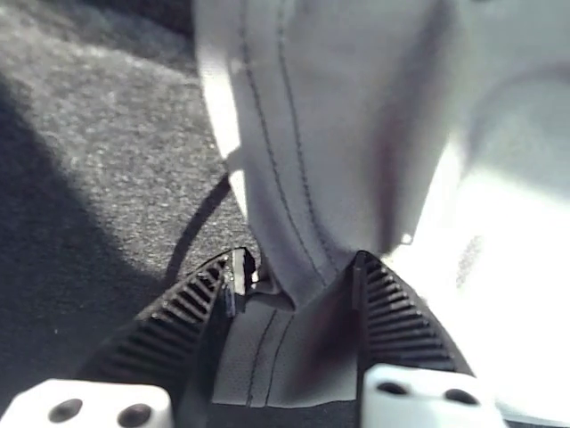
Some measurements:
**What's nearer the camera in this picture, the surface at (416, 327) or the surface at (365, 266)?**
the surface at (416, 327)

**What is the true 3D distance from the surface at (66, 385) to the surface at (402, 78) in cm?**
11.7 cm

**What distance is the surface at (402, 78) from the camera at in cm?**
12.4 cm

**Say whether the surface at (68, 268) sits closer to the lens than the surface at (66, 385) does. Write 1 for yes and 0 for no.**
0

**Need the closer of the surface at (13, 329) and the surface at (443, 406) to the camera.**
the surface at (443, 406)

